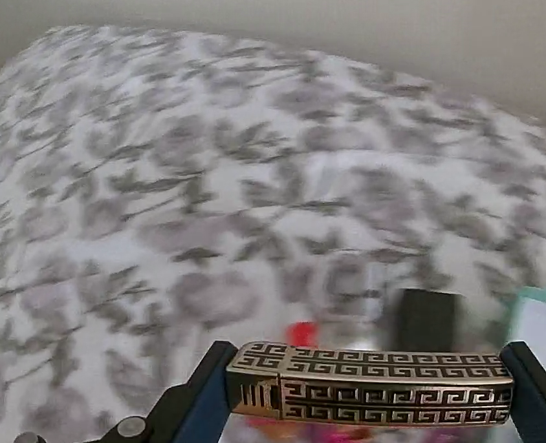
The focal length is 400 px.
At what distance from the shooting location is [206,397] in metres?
0.092

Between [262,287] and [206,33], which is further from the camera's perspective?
[206,33]

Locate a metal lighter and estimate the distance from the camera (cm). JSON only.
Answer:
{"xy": [375, 385], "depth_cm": 9.4}

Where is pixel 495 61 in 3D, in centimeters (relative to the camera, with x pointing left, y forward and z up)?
(-25.1, 38.8, 19.6)

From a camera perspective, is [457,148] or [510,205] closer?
[510,205]

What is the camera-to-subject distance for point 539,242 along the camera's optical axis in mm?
281

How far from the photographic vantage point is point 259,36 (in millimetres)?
517

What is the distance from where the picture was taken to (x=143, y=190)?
1.198 feet

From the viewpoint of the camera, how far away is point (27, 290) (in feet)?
1.032

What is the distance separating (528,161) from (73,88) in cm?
58.0

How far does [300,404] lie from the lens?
0.101 m

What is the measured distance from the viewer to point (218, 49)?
497 mm

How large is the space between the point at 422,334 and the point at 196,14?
534mm

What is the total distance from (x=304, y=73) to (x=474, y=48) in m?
0.203

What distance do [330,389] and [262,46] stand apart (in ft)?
1.576

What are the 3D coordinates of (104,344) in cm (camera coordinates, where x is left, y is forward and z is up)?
(13.5, 28.1, -9.1)

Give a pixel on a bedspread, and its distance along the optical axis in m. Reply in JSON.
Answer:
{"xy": [110, 219], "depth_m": 0.351}

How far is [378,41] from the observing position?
44.6cm
